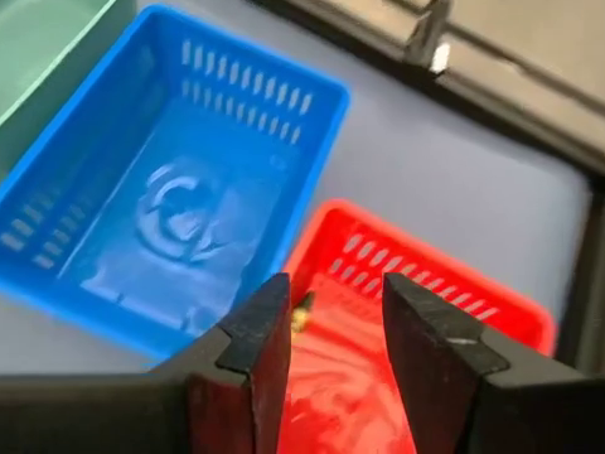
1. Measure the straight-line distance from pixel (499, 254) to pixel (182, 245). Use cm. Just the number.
18.9
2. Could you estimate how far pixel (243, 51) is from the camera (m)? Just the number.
0.205
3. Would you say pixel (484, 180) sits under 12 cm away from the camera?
no
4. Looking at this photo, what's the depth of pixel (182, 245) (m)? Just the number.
0.217
